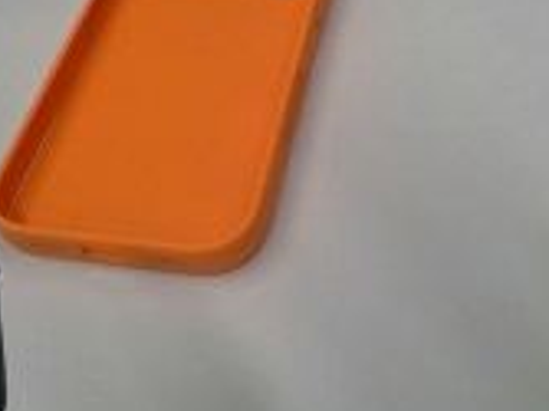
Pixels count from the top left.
Prompt: what is distance of point (x=504, y=146) to the camera
Use cm.
Response: 19.1

Prompt: Report the depth value at point (x=537, y=409). Use cm.
Response: 14.8

Prompt: What's the camera's distance to point (x=547, y=202)? Use cm.
Response: 17.9

Prompt: Find the depth of point (x=540, y=189). Use cm.
Response: 18.2

Prompt: Determine whether point (x=547, y=37) or point (x=547, y=258) is closer to the camera.
Response: point (x=547, y=258)

Prompt: how far is it point (x=547, y=37) to point (x=547, y=258)
Use cm.
Response: 7.8

Prompt: Give me the range from the camera to point (x=544, y=185). Use cm.
Response: 18.2

